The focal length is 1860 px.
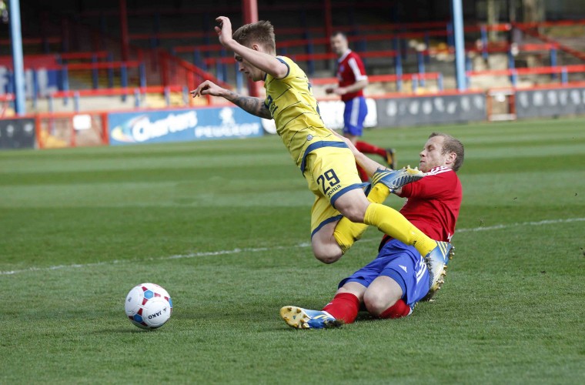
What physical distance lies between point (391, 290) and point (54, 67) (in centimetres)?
5097

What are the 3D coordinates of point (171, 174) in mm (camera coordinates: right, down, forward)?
(-2014, -300, 30828)

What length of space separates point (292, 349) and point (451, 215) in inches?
97.8

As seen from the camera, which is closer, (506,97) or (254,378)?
(254,378)

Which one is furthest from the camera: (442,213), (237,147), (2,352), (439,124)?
(439,124)

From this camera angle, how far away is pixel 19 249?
55.3 feet

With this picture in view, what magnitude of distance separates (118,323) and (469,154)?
23.5m

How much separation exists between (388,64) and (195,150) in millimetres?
29873

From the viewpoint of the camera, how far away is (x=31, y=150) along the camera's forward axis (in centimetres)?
4616

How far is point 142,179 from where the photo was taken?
29453 mm

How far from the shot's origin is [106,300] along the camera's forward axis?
38.8ft

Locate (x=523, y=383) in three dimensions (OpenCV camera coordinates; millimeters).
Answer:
(883, 730, 7086)

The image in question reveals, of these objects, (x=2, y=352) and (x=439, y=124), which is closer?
(x=2, y=352)

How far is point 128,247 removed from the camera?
16.5 m

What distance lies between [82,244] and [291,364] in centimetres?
935

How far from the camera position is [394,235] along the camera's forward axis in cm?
983

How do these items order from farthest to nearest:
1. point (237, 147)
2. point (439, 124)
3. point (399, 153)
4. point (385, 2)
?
point (385, 2) > point (439, 124) > point (237, 147) > point (399, 153)

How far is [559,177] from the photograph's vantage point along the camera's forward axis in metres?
24.5

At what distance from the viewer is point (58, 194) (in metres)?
26.2

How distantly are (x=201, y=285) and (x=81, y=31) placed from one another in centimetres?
5469

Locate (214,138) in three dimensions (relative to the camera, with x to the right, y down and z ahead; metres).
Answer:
(-2.11, -1.45, 50.22)

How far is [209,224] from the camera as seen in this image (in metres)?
19.0

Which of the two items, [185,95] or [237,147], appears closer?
[237,147]
